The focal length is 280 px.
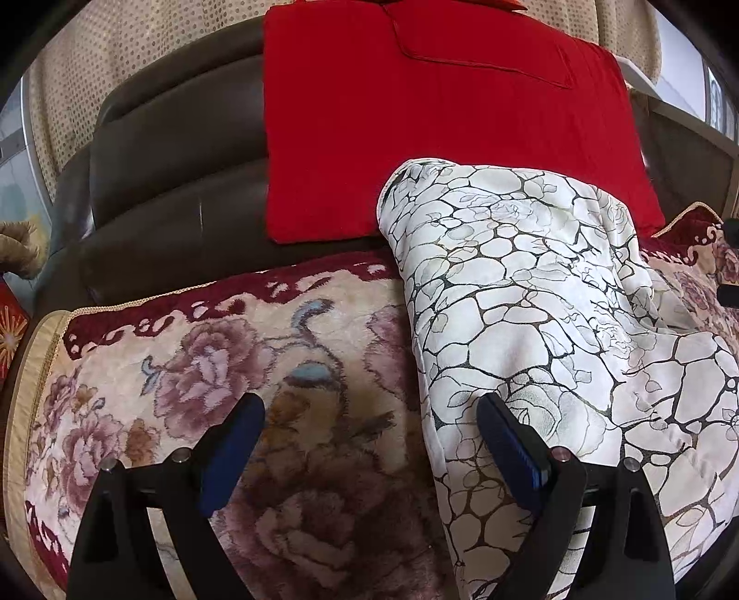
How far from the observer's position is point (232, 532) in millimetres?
127

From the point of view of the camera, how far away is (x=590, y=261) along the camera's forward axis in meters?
0.165

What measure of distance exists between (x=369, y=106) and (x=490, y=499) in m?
0.453

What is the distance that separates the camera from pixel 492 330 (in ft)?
0.457

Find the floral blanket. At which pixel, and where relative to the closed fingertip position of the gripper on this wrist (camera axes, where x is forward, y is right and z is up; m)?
(184, 369), offset (0.105, -0.182, -0.017)

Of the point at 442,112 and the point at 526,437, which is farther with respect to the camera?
the point at 442,112

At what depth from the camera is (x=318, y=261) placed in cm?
34.0

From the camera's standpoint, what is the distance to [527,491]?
6.3cm

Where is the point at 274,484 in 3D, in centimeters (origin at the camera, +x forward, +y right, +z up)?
(15.5, -6.1, -10.9)

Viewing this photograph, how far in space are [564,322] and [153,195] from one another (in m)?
0.602

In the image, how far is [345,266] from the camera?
0.321m

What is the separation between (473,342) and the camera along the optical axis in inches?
5.52

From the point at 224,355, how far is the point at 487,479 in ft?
0.785

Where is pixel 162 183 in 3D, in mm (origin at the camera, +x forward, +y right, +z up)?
(370, -369, 240)

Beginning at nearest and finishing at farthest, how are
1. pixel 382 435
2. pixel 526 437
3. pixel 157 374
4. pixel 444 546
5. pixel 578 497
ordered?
pixel 578 497 → pixel 526 437 → pixel 444 546 → pixel 382 435 → pixel 157 374

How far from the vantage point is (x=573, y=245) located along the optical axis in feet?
0.577

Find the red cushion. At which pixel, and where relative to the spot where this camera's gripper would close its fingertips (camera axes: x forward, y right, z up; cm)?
[415, 130], offset (21.2, 6.8, 30.4)

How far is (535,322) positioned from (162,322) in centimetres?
39.0

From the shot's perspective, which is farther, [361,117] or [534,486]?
[361,117]
